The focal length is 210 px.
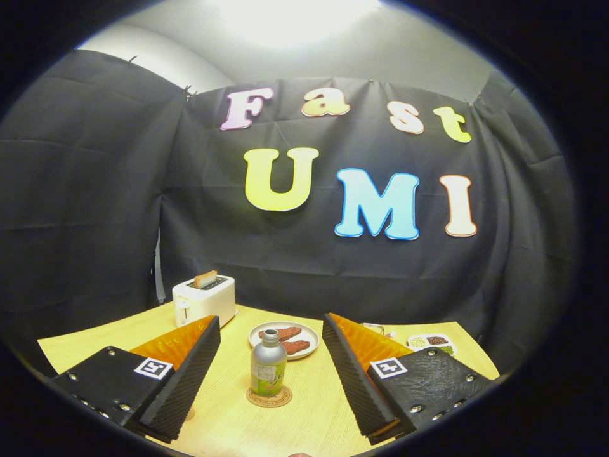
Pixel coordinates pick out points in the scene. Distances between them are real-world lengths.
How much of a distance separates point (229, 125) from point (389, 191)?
89.4 cm

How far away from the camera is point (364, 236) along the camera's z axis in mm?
754

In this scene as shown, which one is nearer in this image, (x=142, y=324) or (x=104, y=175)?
(x=142, y=324)

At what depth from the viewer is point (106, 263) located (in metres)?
0.61

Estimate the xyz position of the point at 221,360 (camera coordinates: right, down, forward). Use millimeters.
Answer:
(-185, 365, 371)

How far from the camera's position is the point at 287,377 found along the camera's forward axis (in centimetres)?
34.5

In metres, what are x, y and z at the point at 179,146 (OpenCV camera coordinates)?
(-0.731, -0.592, 1.006)

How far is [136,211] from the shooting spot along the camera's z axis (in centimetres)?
78.9

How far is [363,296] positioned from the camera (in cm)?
72.9

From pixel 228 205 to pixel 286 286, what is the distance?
0.48m

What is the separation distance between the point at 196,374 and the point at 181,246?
102.0 centimetres

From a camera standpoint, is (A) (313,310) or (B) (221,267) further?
(B) (221,267)

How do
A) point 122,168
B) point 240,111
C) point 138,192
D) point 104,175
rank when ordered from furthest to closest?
1. point 240,111
2. point 138,192
3. point 122,168
4. point 104,175

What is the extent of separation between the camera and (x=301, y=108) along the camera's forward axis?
2.866 feet

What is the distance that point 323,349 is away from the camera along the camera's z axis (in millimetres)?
473

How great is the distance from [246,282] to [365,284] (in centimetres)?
48.7

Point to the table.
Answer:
(236, 419)

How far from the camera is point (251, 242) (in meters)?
0.84
